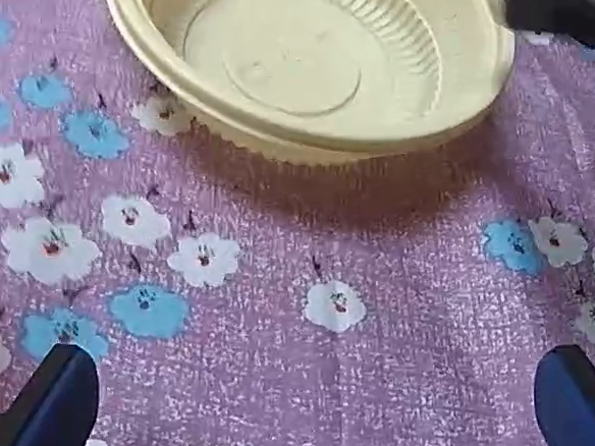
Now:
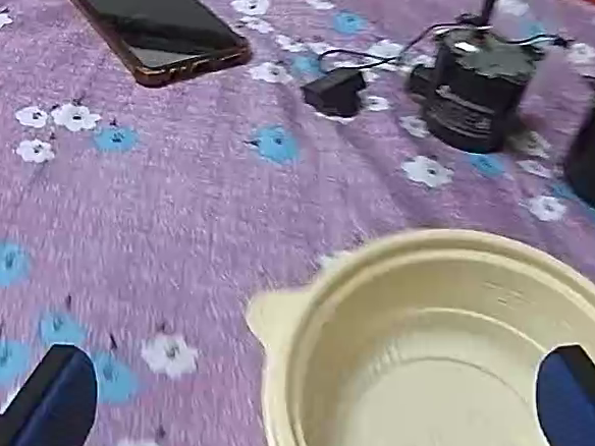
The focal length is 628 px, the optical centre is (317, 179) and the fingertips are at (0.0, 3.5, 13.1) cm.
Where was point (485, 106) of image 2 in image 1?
out of view
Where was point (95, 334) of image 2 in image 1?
[82, 92]
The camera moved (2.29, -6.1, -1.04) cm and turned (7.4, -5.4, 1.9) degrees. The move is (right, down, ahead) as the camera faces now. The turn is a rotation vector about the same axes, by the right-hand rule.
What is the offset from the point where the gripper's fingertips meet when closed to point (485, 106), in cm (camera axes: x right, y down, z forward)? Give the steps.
In image 1: out of view, so can't triangulate
Estimated depth ≈ 34.9 cm
Right of the camera ≈ 9.6 cm
Down from the camera ≈ -4.2 cm
Offset = (right, down, depth) − fingertips = (9.6, -4.2, 34.9) − (0.0, 3.5, 13.1) = (9.6, -7.7, 21.8) cm
Between the fingers? no
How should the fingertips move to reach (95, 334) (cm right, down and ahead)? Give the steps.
In image 1: (82, 92)
Lens distortion: too large to triangulate
Estimated depth ≈ 22.9 cm
Right of the camera ≈ -8.7 cm
Down from the camera ≈ 6.1 cm
Offset = (right, down, depth) − fingertips = (-8.7, 6.1, 22.9) − (0.0, 3.5, 13.1) = (-8.7, 2.6, 9.8) cm
Between the fingers? no
